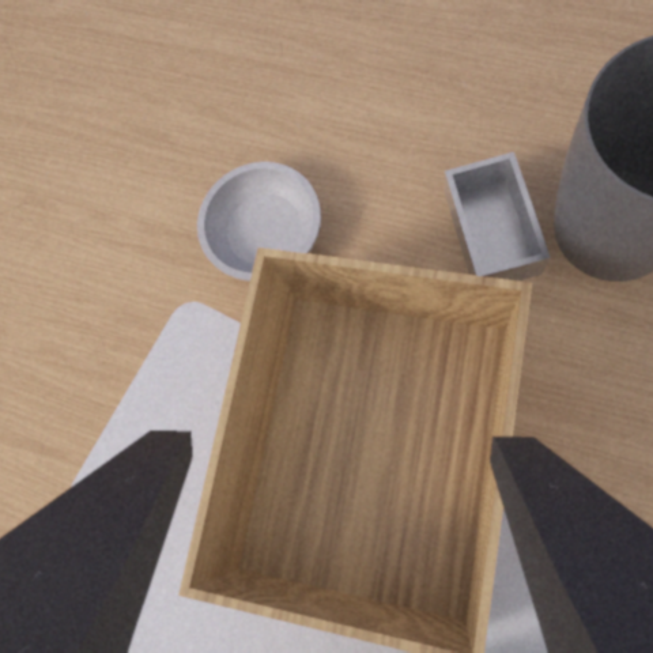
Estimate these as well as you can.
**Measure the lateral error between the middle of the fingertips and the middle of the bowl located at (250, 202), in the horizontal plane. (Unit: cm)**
20.8 centimetres.

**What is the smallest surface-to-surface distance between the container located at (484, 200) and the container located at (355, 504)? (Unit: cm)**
2.0 centimetres.

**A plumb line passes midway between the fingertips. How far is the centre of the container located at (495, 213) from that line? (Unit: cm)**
18.1 centimetres.

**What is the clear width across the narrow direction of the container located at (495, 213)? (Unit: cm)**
4.0 centimetres.

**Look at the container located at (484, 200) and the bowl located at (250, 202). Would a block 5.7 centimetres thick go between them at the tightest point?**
Yes.

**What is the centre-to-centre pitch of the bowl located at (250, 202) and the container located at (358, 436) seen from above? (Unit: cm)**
17.9 centimetres.

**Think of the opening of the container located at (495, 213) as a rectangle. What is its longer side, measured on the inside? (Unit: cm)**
7.1 centimetres.

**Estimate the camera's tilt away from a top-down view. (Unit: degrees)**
17°.

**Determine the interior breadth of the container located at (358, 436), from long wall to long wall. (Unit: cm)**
14.7 centimetres.

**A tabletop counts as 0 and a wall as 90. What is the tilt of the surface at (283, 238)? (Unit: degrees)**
0°.

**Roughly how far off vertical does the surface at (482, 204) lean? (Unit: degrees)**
90°.

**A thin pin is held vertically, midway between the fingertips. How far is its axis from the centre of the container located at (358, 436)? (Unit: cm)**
3.1 centimetres.

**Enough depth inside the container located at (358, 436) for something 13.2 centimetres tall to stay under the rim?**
No.

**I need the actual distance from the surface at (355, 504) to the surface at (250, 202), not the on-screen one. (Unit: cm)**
23.3 centimetres.

